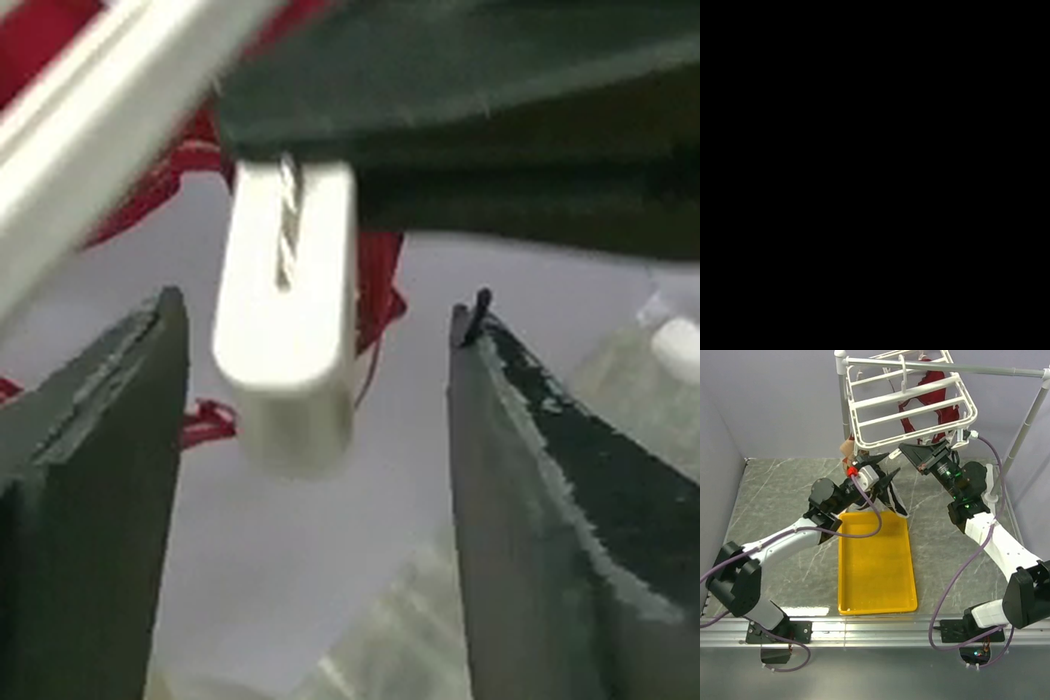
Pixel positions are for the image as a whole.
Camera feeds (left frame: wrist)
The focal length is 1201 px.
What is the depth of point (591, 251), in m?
0.175
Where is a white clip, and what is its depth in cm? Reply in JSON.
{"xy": [292, 331], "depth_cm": 13.8}
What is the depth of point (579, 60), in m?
0.152
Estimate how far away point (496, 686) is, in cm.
8.9
